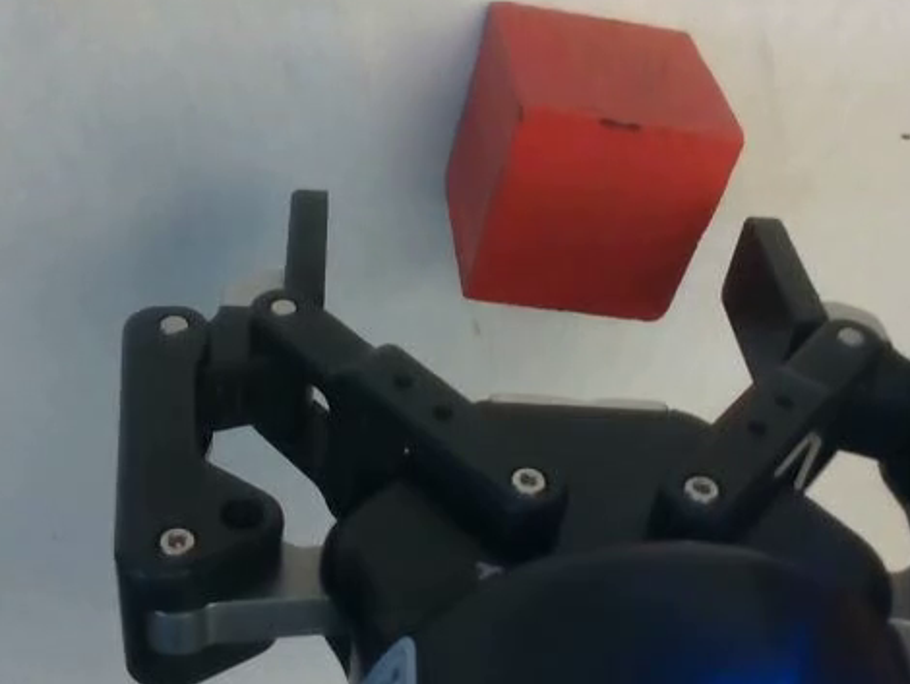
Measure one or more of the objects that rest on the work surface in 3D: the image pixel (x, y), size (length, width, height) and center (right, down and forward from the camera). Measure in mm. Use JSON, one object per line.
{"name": "red cube", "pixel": [591, 159], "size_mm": [48, 48, 53], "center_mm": [27, -43, 274]}

